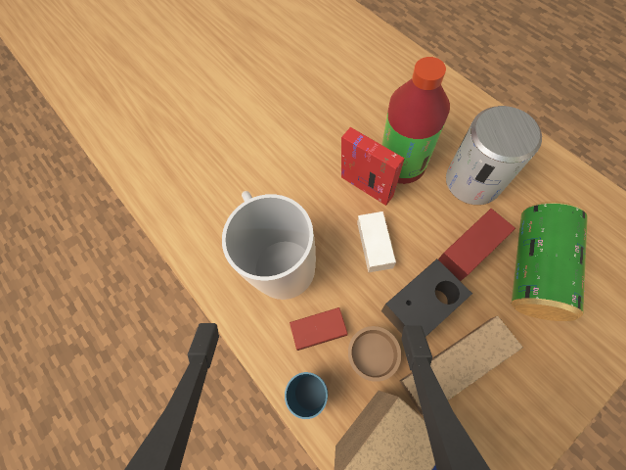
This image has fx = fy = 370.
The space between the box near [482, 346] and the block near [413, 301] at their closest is 23 millimeters.
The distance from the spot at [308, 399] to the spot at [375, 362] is 86 millimeters.
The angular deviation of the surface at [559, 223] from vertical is 77°.
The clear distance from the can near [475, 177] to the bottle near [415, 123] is 27 millimeters.
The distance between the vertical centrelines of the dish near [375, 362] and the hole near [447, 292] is 100 millimeters.
